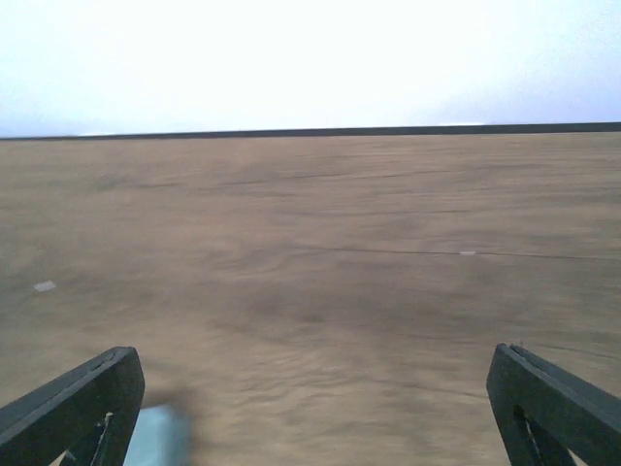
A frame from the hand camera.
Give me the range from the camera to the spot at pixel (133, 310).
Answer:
14.2 inches
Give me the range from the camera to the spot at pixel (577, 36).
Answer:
14.5 inches
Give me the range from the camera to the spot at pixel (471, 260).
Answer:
13.3 inches
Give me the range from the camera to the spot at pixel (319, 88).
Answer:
18.1 inches
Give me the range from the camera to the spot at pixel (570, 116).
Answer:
17.2 inches
